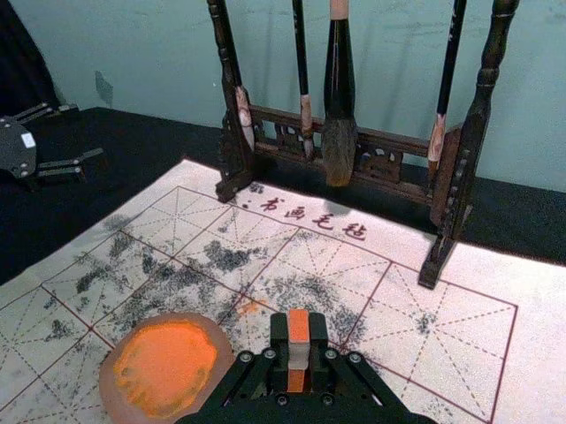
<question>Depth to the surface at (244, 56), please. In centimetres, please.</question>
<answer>48.7</answer>
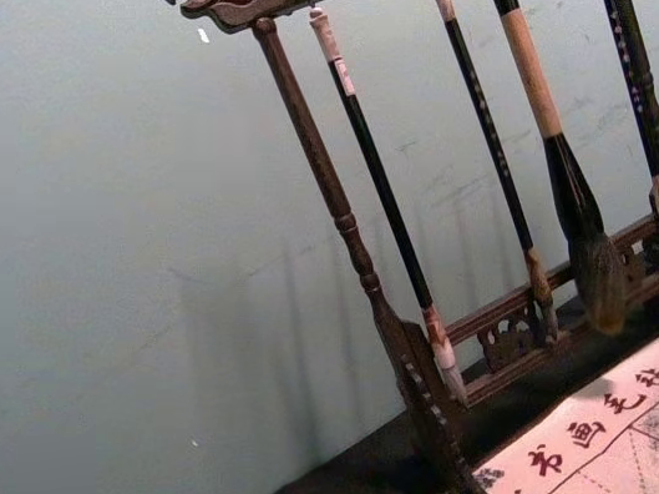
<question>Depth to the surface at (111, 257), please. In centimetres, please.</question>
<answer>34.9</answer>
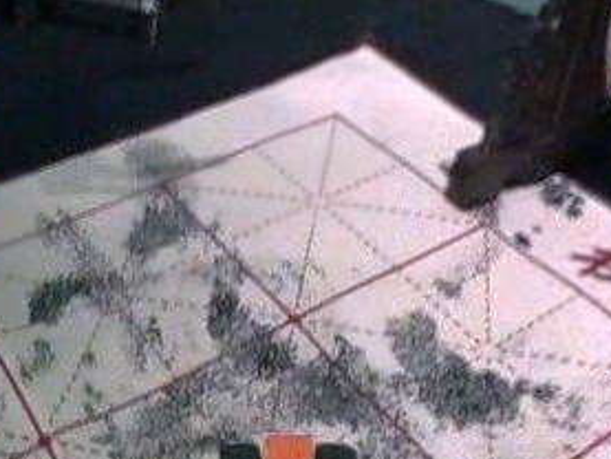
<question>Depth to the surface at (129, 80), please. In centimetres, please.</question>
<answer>44.4</answer>
